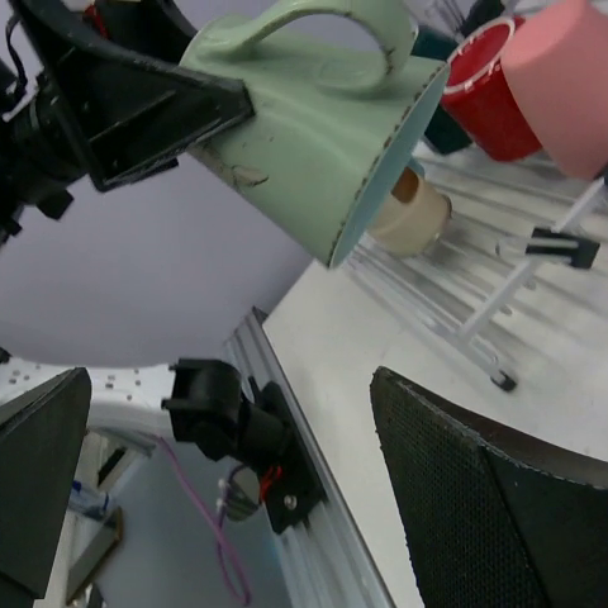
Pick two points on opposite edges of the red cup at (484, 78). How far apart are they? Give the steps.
Actual size ≈ 11.0 cm
Edges: (478, 29), (496, 159)
Size in pixels = sqrt((496 - 478)^2 + (159 - 29)^2) = 131 px
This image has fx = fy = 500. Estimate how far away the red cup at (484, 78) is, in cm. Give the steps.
Distance from the camera = focal length * actual size / size in pixels = 500 * 11.0 / 131 = 42.0 cm
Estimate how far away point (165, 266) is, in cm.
75.8
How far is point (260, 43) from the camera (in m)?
0.212
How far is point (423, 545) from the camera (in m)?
0.108
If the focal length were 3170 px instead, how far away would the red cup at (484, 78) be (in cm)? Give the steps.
Distance from the camera = focal length * actual size / size in pixels = 3170 * 11.0 / 131 = 266.2 cm
